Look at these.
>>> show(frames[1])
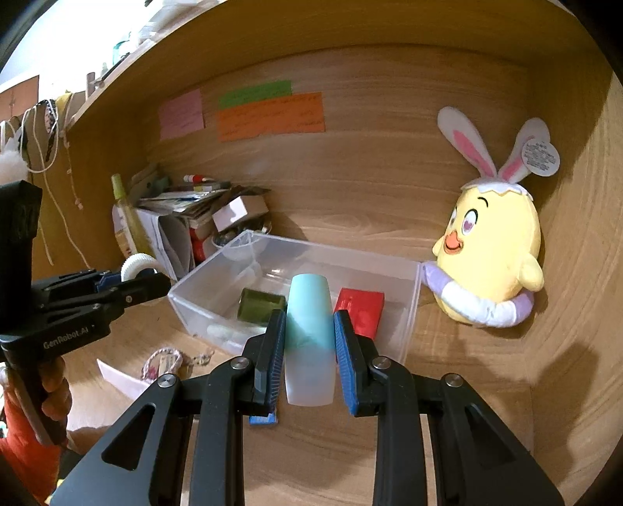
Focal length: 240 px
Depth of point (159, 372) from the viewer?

225 millimetres

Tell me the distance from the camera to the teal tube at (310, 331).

105 millimetres

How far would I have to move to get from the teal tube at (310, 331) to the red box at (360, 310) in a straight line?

181 millimetres

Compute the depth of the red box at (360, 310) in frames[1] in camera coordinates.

273 millimetres

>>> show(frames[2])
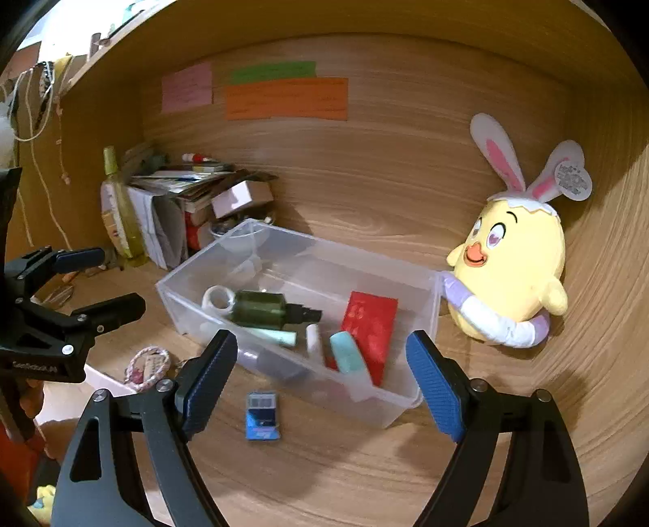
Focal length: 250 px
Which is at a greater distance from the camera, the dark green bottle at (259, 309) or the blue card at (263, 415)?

The dark green bottle

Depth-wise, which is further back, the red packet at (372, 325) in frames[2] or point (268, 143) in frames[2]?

Point (268, 143) in frames[2]

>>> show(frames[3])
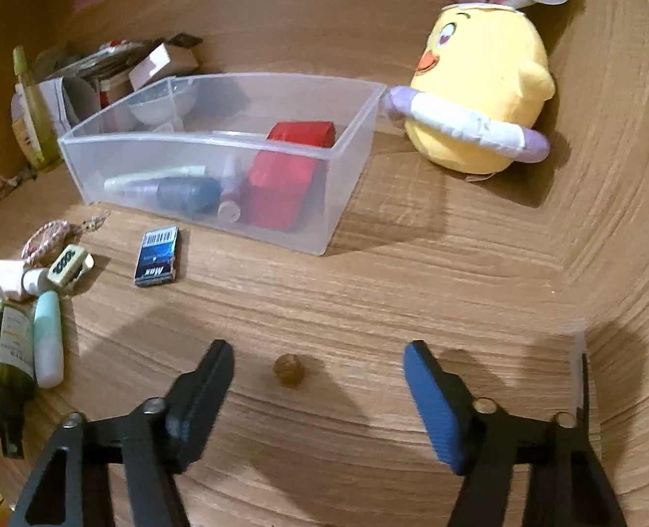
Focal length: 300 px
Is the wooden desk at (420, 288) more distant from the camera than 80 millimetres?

Yes

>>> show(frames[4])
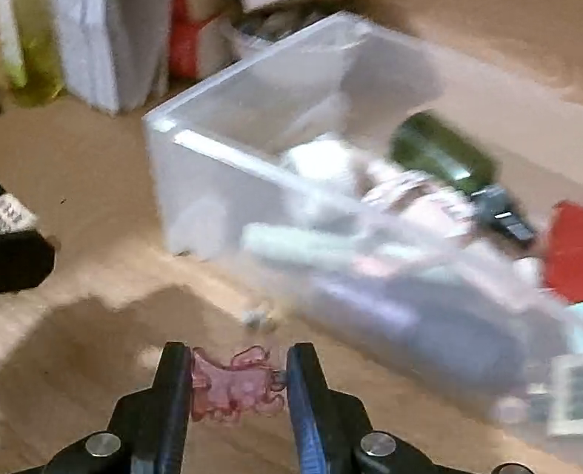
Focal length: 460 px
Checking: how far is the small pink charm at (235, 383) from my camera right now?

119 millimetres

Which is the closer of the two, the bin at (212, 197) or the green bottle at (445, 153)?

The bin

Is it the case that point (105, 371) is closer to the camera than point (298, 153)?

Yes

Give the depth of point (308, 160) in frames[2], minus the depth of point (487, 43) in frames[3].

193 millimetres

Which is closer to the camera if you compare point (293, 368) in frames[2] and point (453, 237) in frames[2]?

Point (293, 368) in frames[2]

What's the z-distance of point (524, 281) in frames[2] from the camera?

181 millimetres

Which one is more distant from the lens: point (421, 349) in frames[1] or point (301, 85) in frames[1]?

Point (301, 85) in frames[1]

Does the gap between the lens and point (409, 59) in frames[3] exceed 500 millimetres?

No

